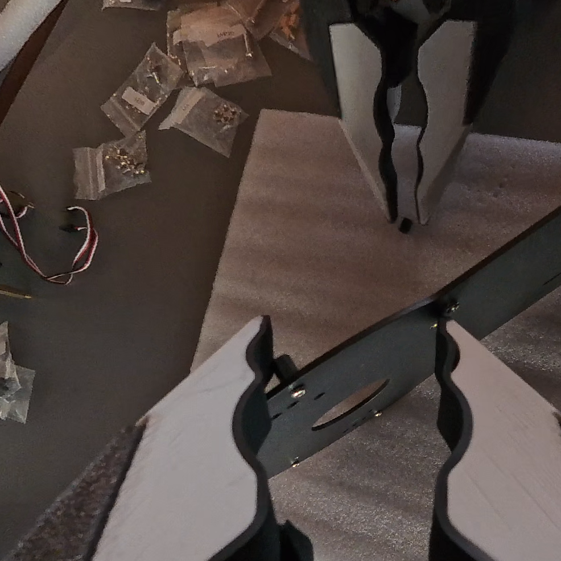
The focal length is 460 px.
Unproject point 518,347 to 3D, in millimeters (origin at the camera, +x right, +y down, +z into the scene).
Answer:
(134, 38, 236)

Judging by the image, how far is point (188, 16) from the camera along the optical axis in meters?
0.383

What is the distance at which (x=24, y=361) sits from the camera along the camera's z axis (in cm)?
38.0

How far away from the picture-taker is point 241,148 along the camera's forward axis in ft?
1.147

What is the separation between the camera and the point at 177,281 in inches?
13.49

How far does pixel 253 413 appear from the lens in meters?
0.100

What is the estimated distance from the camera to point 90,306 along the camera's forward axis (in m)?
0.368

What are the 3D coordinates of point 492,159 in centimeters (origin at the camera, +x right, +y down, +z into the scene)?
(12.8, -7.0, 27.2)

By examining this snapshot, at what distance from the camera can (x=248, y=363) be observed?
111 millimetres

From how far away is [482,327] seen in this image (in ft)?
0.638

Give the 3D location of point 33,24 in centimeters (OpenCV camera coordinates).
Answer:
(-18.6, -19.2, 45.0)

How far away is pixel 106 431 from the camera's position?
13.21 inches
